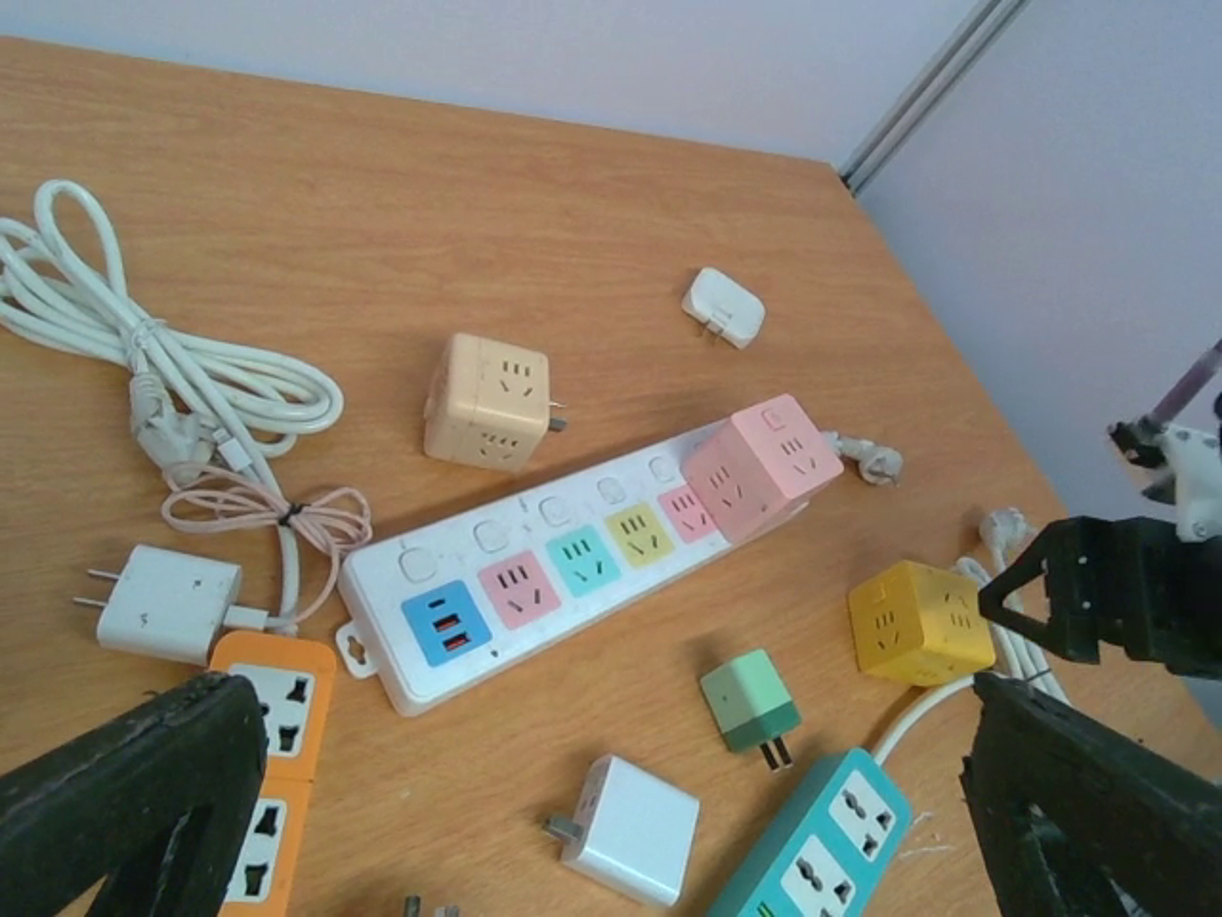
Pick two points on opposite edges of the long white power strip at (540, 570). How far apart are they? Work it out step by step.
Actual span ≈ 7.9 cm
Opposite edges: (514, 496), (564, 636)
Apparent span = √((564 − 514)² + (636 − 496)²) = 149 px
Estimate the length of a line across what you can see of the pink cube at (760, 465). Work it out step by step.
Actual span ≈ 8.1 cm
Opposite edges: (705, 507), (814, 426)
Apparent span = √((814 − 705)² + (507 − 426)²) = 136 px
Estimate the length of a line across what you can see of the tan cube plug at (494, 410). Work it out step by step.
Actual span ≈ 7.1 cm
Opposite edges: (483, 468), (509, 344)
Apparent span = √((509 − 483)² + (468 − 344)²) = 127 px
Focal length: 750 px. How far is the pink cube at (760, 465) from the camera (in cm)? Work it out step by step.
Distance from the camera = focal length × actual span ÷ apparent span = 750 × 8.1 ÷ 136 = 44.7 cm
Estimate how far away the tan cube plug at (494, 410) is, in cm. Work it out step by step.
Distance from the camera = focal length × actual span ÷ apparent span = 750 × 7.1 ÷ 127 = 41.9 cm
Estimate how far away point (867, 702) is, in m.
0.47
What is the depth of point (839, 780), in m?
0.40
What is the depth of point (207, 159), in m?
0.47
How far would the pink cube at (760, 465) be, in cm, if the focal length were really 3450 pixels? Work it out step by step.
Distance from the camera = focal length × actual span ÷ apparent span = 3450 × 8.1 ÷ 136 = 205.5 cm
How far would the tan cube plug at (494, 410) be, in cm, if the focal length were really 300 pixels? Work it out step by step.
Distance from the camera = focal length × actual span ÷ apparent span = 300 × 7.1 ÷ 127 = 16.8 cm
